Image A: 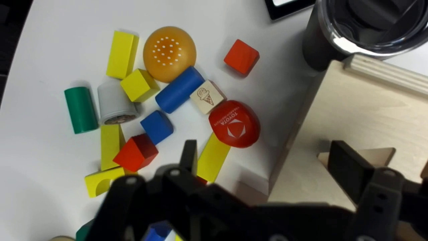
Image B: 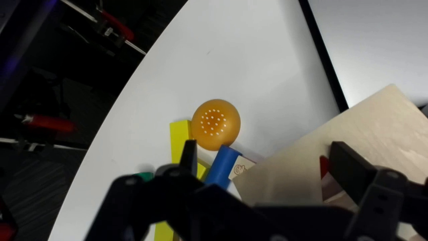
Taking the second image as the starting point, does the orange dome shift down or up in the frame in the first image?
Up.
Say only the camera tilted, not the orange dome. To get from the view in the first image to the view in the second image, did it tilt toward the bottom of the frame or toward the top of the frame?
Toward the top of the frame.
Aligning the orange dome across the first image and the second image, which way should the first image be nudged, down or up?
Down.
